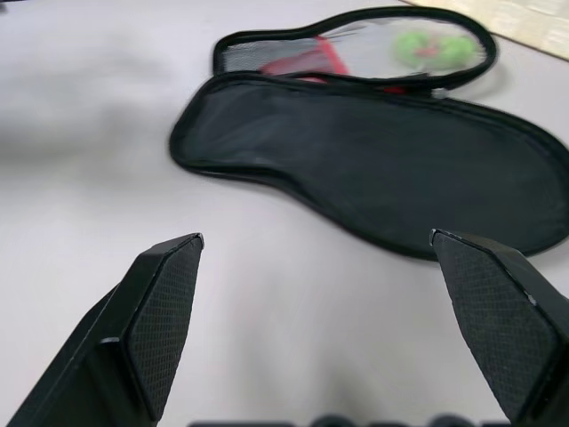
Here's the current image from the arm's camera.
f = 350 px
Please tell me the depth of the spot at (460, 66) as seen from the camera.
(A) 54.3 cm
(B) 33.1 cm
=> B
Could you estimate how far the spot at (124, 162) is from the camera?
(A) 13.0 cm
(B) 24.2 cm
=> B
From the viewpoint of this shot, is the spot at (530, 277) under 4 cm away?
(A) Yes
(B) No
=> B
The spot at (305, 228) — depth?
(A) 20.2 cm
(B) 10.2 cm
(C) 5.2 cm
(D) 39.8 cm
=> A
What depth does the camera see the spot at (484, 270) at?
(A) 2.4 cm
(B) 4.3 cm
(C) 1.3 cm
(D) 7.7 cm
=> D
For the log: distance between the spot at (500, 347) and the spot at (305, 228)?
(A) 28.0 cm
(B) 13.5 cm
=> B
